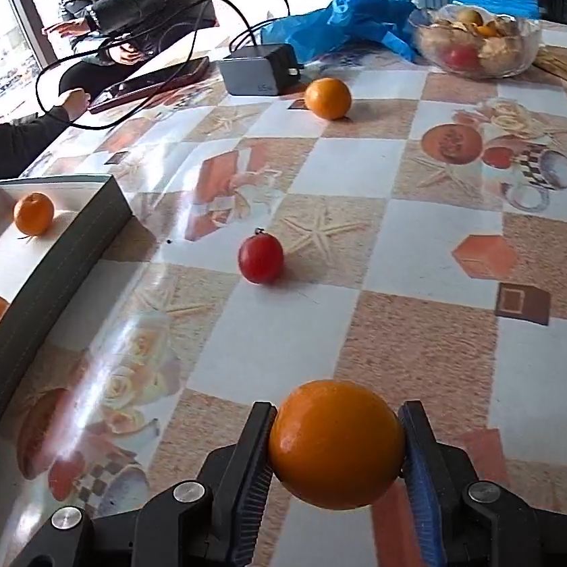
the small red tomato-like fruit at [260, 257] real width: 0.9in
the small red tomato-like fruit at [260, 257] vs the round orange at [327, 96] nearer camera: the small red tomato-like fruit
